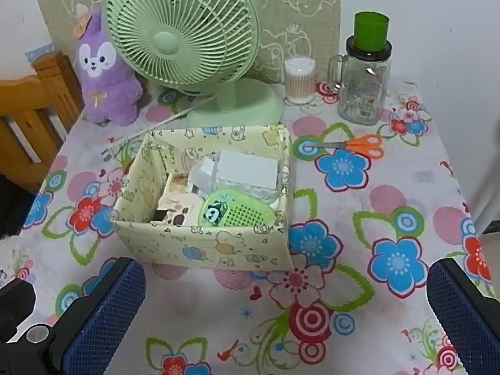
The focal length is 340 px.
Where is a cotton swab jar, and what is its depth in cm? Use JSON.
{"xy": [299, 78], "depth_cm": 58.0}
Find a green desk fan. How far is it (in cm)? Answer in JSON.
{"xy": [183, 34], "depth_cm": 36.7}
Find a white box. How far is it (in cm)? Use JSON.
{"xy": [247, 171], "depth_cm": 42.5}
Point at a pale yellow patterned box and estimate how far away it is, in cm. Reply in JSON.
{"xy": [200, 244], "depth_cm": 34.7}
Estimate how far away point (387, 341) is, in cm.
33.1
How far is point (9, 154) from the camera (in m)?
0.76
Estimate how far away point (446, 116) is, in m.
0.75
